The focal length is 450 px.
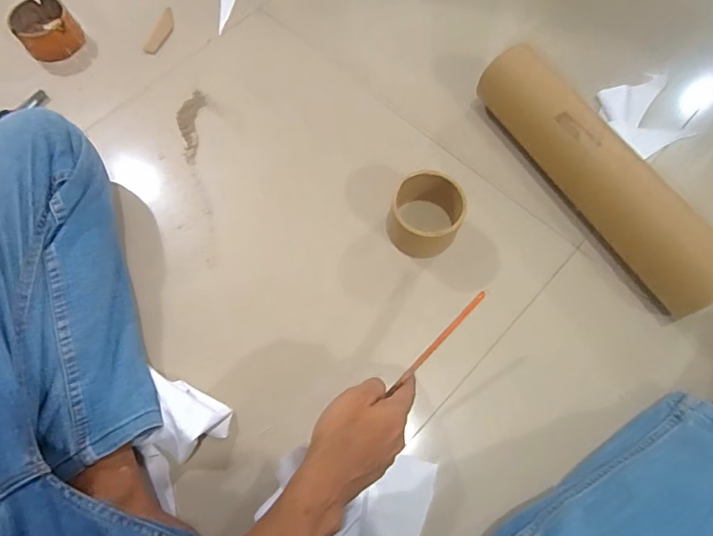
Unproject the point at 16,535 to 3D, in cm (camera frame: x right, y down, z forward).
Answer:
(-25.7, 20.2, 34.0)

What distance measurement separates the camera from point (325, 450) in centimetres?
36.2

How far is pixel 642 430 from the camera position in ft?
1.48

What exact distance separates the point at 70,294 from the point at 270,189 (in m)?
0.26

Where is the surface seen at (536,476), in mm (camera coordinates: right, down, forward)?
(182, 211, 456)

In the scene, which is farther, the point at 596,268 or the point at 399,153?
the point at 399,153

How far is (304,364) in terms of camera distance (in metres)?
0.50

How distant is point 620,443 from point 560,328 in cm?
13.0

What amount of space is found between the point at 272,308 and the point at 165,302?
0.13 m

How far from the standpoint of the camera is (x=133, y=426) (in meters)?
0.44

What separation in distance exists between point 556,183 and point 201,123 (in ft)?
1.60

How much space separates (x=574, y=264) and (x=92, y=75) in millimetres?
739

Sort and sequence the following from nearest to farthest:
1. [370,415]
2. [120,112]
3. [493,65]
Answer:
[370,415] → [493,65] → [120,112]

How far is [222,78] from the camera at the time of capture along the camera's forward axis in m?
0.67

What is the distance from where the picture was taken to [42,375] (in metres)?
0.43

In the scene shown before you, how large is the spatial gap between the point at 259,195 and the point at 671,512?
0.54m

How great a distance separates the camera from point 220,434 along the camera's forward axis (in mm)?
476

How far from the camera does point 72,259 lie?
0.47 metres

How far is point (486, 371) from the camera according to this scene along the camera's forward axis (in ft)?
1.65

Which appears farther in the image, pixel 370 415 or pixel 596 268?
pixel 596 268

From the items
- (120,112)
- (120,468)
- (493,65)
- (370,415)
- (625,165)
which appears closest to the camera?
(370,415)

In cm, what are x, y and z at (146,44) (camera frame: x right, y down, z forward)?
(-32.6, -34.6, 69.6)
